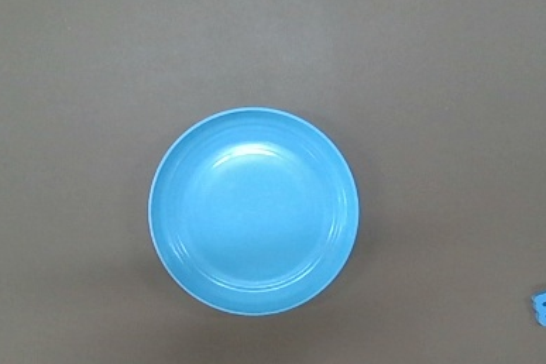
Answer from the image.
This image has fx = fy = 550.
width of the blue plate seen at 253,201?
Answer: approximately 19.7 cm
